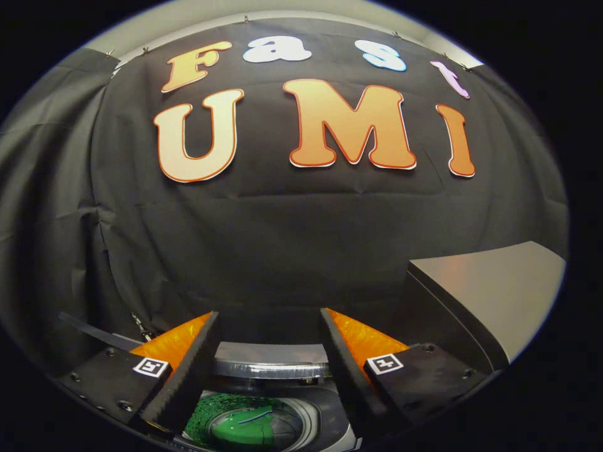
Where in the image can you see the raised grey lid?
(492, 295)

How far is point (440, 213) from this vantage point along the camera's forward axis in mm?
515

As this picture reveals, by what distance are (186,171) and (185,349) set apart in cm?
55.7

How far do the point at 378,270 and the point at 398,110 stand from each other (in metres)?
0.532

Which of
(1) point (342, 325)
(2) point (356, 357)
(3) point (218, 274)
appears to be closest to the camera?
(2) point (356, 357)

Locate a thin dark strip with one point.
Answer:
(96,336)

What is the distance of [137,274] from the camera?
21.28 inches

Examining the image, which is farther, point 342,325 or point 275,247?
point 275,247

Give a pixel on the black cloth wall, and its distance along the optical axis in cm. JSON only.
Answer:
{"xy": [266, 238], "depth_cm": 53.6}

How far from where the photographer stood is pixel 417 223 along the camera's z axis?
522 millimetres

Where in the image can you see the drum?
(215, 417)

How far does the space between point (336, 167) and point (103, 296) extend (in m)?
0.911

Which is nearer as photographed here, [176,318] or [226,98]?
[226,98]

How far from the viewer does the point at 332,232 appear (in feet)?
1.736

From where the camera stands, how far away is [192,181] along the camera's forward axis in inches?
19.91

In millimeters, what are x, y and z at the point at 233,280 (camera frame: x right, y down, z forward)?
(-197, 185, 567)

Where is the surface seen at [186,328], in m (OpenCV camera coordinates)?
(-0.072, 0.077, 0.102)

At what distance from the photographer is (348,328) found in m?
0.117

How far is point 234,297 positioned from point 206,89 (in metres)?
0.758

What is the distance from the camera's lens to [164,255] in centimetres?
56.3

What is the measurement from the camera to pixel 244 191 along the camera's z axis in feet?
1.669
